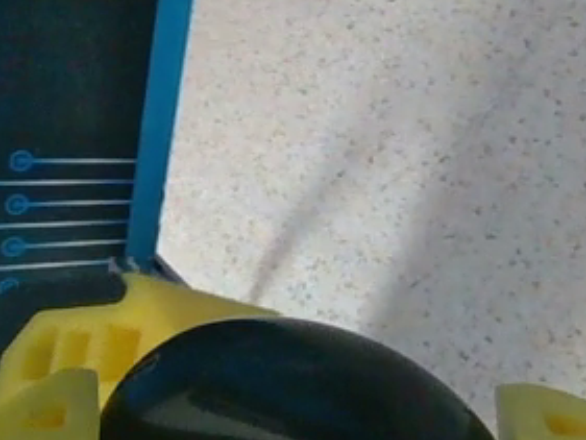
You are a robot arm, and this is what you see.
**Distance of point 3,51 from the lens?**
23.9 in.

**which one is more distant point 532,130 or point 132,311**
Point 532,130.

**Let me check the distance from point 3,51 to point 532,130.**
16.9 in.

**Camera-to-point 509,220 range?**
13.7 in.

